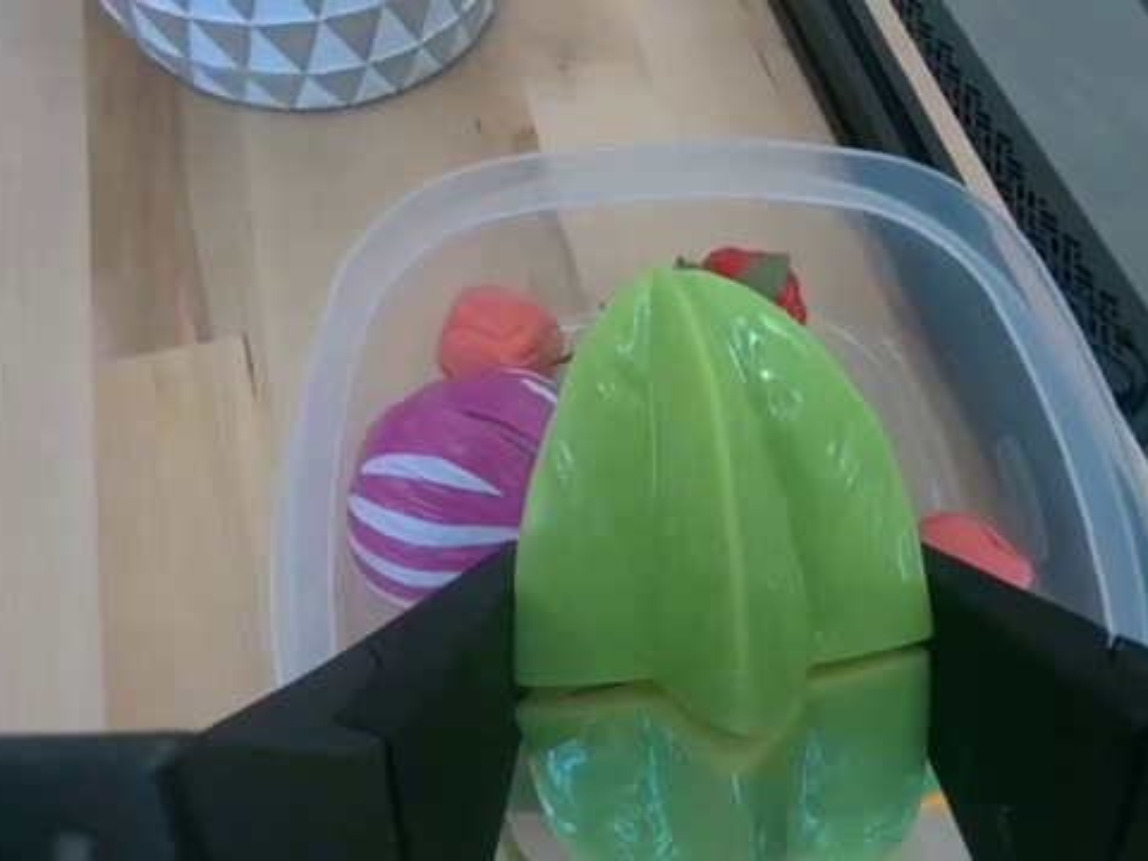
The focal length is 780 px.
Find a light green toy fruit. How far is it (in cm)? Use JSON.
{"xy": [721, 582], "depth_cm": 8.2}
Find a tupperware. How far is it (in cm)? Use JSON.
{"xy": [945, 326], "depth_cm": 19.8}
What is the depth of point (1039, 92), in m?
1.473
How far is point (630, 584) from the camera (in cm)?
8.5
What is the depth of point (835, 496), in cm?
8.7
